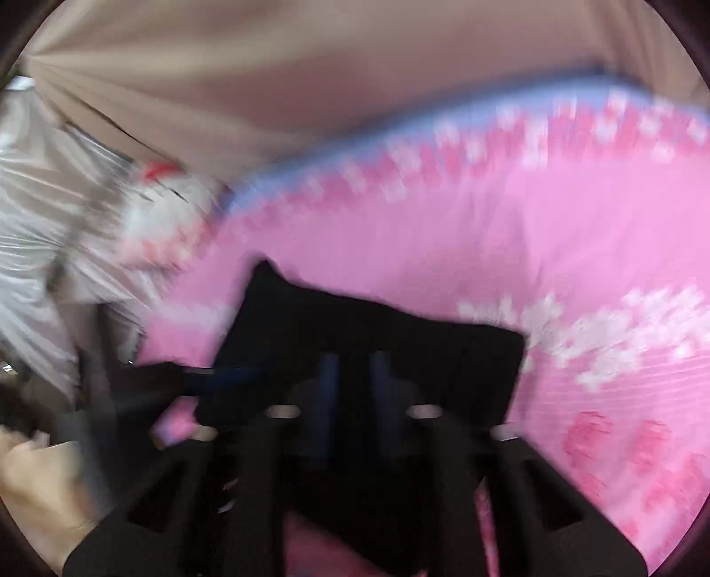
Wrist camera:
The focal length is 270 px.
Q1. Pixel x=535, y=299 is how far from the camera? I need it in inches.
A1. 7.3 in.

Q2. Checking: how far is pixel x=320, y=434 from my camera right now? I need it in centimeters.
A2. Roughly 7.7 cm.

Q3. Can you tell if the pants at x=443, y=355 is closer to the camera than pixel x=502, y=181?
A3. yes

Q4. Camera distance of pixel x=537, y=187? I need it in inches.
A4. Close to 8.9 in.

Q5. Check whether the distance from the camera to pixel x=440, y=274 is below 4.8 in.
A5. no

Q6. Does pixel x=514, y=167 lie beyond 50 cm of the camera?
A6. no

